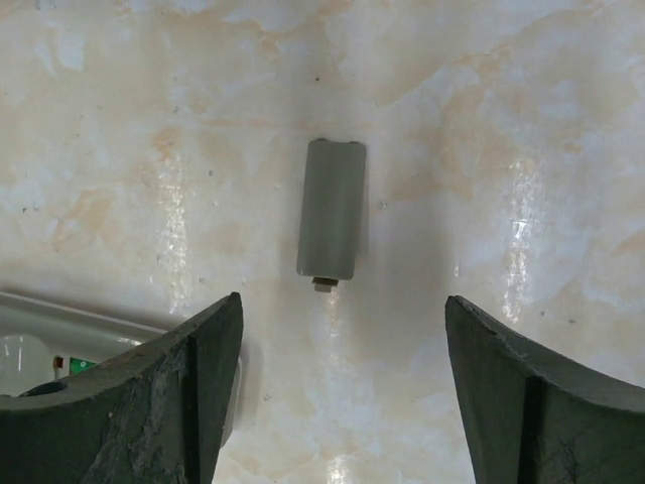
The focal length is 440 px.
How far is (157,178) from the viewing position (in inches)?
7.72

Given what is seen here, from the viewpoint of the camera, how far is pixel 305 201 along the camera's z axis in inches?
7.24

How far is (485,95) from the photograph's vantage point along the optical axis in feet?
0.541

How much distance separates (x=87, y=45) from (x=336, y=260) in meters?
0.139

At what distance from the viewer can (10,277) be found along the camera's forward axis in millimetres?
219

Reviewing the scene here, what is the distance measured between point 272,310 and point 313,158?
69 millimetres

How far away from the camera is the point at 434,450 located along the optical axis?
0.195m

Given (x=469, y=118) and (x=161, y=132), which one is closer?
(x=469, y=118)

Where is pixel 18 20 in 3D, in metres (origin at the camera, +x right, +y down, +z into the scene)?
(-0.129, -0.094, 0.195)

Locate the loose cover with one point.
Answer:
(331, 209)

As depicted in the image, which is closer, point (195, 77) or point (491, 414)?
point (491, 414)

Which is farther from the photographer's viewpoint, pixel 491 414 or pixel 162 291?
pixel 162 291

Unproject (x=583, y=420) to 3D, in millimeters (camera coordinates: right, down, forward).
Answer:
(38, 26, 60)

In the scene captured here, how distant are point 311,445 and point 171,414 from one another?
0.132 metres

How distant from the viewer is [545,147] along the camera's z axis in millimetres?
164

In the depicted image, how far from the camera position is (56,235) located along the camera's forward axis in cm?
21.0

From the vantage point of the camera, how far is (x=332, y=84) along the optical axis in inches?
6.89

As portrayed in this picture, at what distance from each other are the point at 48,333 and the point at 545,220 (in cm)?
21.7
